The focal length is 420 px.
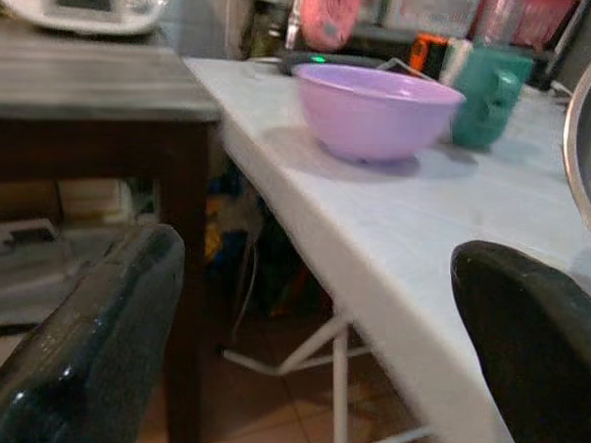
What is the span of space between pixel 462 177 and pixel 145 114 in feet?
1.047

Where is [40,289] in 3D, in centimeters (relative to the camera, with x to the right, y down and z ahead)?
(-49.5, 13.2, 79.8)

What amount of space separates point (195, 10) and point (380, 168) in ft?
2.912

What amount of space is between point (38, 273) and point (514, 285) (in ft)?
3.081

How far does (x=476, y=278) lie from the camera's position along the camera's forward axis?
9.0cm

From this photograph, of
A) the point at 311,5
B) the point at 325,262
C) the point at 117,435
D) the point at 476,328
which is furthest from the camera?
the point at 311,5

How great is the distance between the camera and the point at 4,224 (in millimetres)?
850

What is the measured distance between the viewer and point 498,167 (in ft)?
1.291

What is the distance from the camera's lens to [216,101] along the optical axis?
19.53 inches

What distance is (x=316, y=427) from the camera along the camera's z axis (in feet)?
2.947

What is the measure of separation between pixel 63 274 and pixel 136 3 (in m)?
0.534

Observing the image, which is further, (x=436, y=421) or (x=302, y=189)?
(x=302, y=189)

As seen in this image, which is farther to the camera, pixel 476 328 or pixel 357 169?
pixel 357 169

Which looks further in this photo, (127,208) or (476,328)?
(127,208)

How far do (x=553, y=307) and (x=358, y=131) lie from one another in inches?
10.39

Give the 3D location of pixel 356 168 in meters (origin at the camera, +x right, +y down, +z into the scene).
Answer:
(0.051, -0.044, 0.347)

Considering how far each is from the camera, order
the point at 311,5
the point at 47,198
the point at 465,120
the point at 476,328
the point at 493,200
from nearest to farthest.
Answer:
the point at 476,328 → the point at 493,200 → the point at 465,120 → the point at 311,5 → the point at 47,198

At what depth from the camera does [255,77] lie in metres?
0.630

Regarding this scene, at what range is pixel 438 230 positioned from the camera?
27.1cm

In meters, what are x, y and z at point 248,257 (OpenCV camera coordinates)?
(-0.114, 0.088, 1.012)

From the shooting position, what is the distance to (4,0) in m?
0.652

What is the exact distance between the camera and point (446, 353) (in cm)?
17.5
